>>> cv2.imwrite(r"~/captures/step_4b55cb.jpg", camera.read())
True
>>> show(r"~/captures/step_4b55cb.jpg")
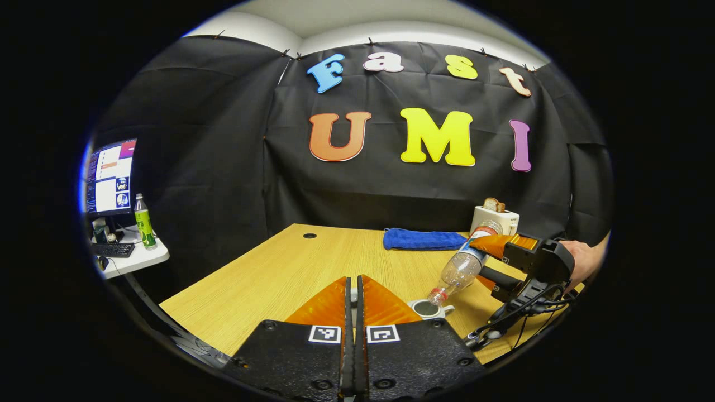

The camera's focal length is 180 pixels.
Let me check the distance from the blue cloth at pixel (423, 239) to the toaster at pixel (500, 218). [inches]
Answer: Roughly 12 inches
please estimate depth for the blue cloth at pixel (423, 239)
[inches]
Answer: Roughly 23 inches
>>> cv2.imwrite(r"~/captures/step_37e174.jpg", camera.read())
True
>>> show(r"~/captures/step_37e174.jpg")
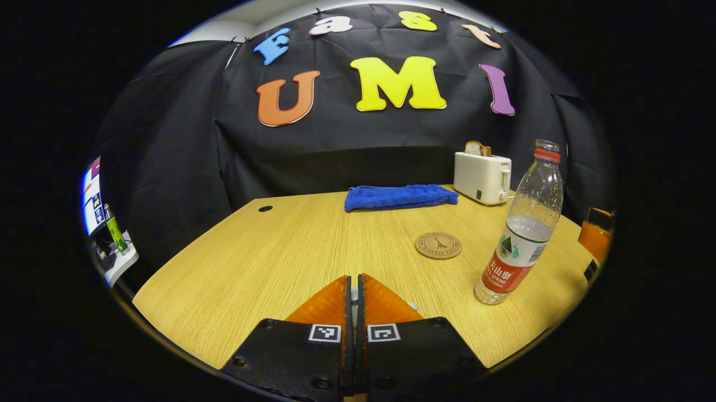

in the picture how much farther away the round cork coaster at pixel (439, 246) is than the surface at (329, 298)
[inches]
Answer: Roughly 7 inches
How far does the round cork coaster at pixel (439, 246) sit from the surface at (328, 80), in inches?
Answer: Roughly 29 inches
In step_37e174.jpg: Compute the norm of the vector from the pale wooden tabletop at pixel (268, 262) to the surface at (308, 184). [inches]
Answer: Roughly 17 inches
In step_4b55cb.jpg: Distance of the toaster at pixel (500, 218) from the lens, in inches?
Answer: Roughly 18 inches
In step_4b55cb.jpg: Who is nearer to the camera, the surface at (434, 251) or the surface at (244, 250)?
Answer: The surface at (434, 251)
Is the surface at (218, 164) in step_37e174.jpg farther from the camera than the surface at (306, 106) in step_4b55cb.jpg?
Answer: No
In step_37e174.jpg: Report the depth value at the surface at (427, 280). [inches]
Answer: Roughly 9 inches
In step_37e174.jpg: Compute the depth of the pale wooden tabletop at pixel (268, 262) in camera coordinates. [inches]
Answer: Roughly 11 inches
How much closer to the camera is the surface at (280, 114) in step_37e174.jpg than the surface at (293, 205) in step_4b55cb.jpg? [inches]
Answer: 10 inches
